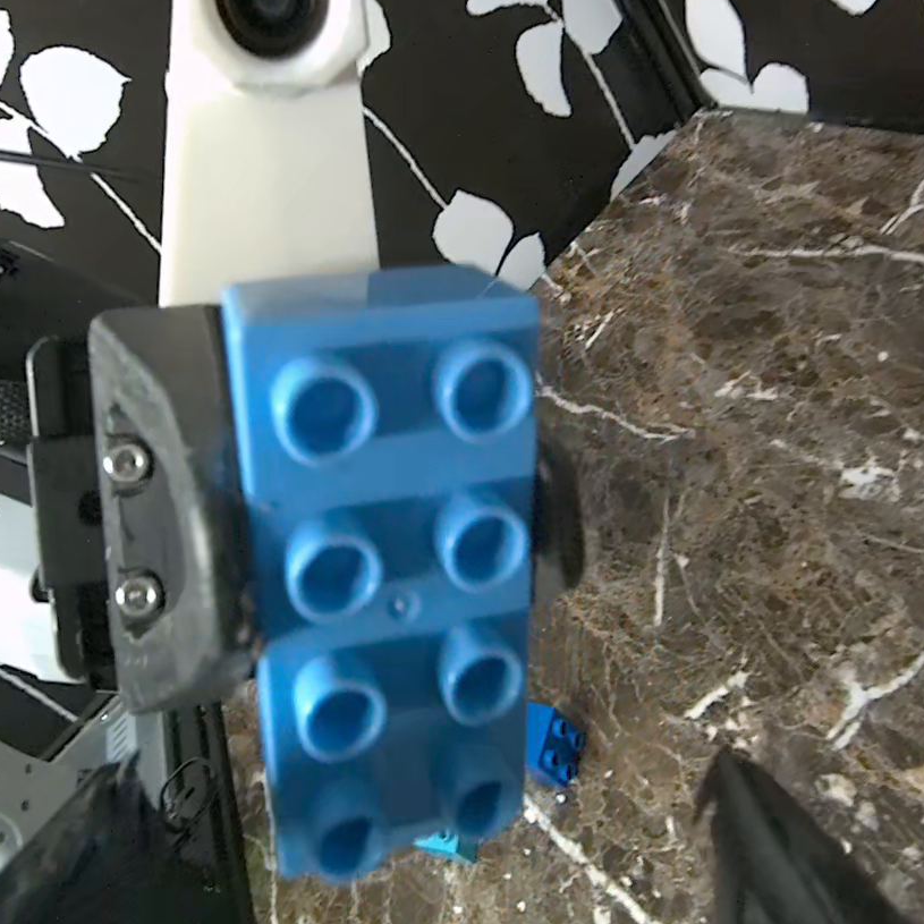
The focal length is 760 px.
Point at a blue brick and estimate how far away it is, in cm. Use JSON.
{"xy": [379, 366], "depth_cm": 7.5}
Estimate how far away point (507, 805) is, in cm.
9.1
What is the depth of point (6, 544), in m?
0.263
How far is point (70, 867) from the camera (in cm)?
7.3
